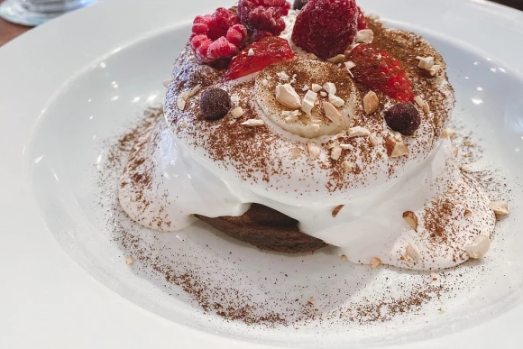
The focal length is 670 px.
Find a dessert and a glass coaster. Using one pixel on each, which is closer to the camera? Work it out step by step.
Dessert: at (310, 139), depth ~ 22.1 cm
Glass coaster: at (39, 19), depth ~ 37.9 cm
Depths: 22.1 < 37.9
Closer to the camera: dessert
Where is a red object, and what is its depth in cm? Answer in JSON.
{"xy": [326, 22], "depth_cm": 23.9}
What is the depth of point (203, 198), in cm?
24.1
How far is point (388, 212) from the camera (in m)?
0.237
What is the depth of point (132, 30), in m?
0.326
